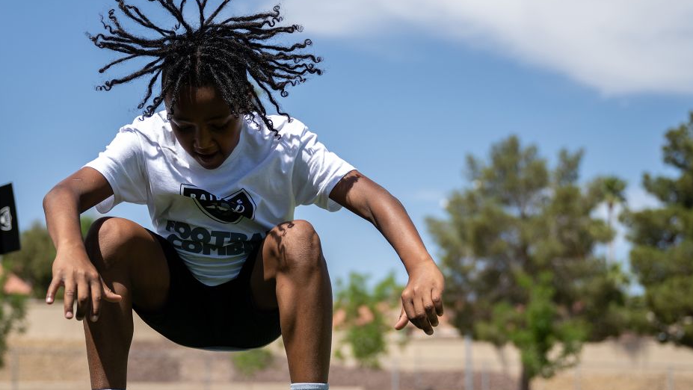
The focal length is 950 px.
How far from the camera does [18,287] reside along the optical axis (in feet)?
143

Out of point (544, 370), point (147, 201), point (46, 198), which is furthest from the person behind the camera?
point (544, 370)

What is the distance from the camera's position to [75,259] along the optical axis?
2.66 m

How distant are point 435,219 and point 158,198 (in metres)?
34.1

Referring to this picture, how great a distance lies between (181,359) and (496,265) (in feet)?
44.7

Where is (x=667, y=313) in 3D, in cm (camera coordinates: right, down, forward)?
(747, 275, 2204)

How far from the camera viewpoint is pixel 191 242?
3432 millimetres

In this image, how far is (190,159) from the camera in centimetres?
340

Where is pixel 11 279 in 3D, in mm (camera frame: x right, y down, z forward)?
(-16670, 4188, 47520)

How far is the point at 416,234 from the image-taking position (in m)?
3.09

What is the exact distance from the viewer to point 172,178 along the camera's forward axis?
3403 millimetres

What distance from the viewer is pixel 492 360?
125 feet

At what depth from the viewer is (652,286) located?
75.9 ft

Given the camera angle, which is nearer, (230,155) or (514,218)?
(230,155)

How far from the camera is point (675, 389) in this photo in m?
36.4

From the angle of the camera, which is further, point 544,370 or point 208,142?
point 544,370

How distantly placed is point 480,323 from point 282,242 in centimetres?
2806

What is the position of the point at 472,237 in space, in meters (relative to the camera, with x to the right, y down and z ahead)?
(4.69, 1.57, 35.37)

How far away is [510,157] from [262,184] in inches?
1338

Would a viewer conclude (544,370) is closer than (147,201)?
No

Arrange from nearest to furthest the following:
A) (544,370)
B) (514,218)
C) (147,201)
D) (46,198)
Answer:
(46,198) → (147,201) → (544,370) → (514,218)

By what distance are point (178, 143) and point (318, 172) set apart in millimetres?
515

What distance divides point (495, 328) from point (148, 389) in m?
14.4
